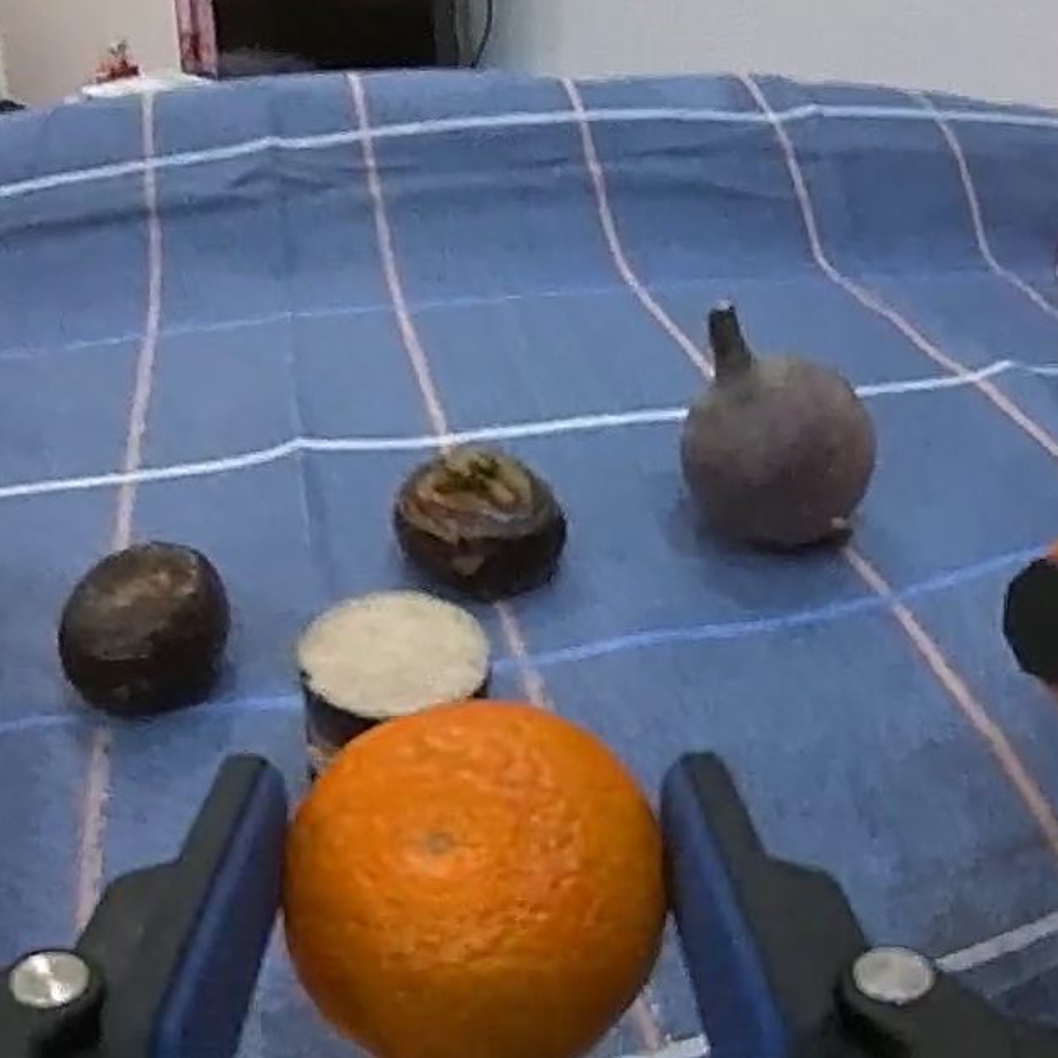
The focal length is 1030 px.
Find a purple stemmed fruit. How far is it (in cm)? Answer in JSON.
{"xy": [775, 448], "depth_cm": 22.8}
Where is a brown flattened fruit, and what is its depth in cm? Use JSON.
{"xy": [480, 524], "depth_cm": 22.9}
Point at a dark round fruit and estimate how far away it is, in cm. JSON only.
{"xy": [144, 629], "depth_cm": 19.5}
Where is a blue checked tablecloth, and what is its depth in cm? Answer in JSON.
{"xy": [502, 246], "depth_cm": 39.0}
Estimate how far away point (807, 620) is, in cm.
22.6
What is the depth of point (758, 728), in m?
0.20
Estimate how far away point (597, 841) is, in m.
0.11
